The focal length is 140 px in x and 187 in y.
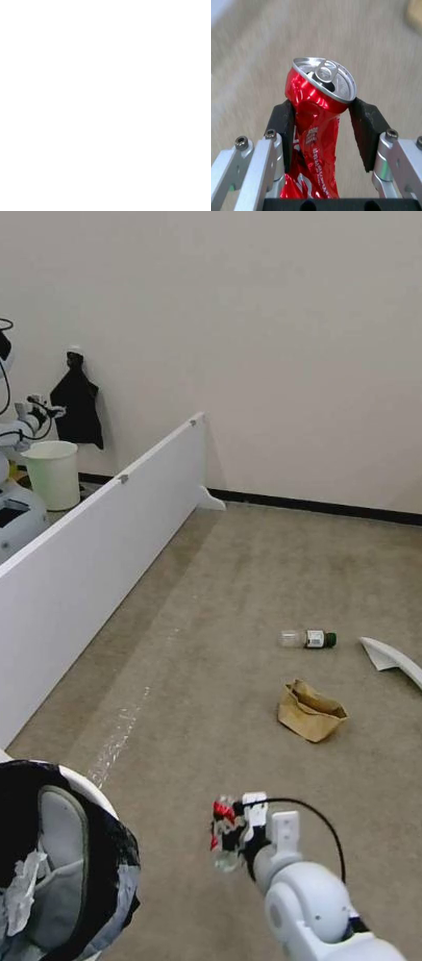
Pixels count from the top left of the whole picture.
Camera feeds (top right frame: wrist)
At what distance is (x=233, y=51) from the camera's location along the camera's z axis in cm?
45.1

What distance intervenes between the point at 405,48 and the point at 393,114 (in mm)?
141

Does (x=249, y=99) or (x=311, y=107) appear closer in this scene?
(x=311, y=107)

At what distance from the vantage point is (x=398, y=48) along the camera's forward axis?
0.35 metres

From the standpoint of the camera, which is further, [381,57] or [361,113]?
[381,57]

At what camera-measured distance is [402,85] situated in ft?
1.02

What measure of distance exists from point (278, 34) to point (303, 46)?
103 mm

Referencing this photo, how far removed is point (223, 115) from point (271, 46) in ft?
0.66

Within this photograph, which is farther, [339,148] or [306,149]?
[339,148]

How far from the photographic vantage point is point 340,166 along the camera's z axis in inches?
10.52

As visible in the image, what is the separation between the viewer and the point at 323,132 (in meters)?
0.12

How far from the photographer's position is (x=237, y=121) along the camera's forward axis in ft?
1.12

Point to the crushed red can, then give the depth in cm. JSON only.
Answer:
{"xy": [315, 117], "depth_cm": 10.9}

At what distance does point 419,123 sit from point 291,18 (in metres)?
0.42

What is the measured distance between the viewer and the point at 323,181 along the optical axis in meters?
0.12

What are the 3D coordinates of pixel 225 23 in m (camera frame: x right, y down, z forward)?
(-0.350, -0.237, 0.526)

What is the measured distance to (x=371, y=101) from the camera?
0.31m

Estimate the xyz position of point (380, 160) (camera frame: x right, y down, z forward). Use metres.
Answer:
(0.038, 0.025, 0.087)
